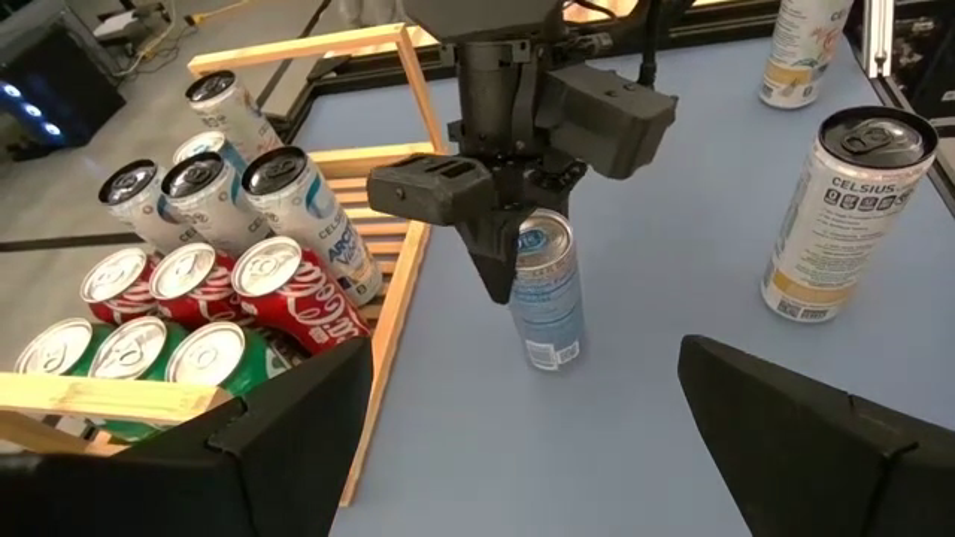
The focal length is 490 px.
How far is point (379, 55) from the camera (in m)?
0.77
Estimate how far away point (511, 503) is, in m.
0.32
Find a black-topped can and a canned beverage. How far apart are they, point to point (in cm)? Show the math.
Black-topped can: pixel (135, 200), depth ≈ 37.1 cm
Canned beverage: pixel (870, 158), depth ≈ 26.0 cm
Offset across the image ≈ 48.0 cm
Depth offset = 37.1 - 26.0 = 11.1 cm
Total distance = sqrt(offset across the image^2 + depth offset^2) = sqrt(48.0^2 + 11.1^2) = 49.3 cm
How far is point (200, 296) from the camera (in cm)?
33.7
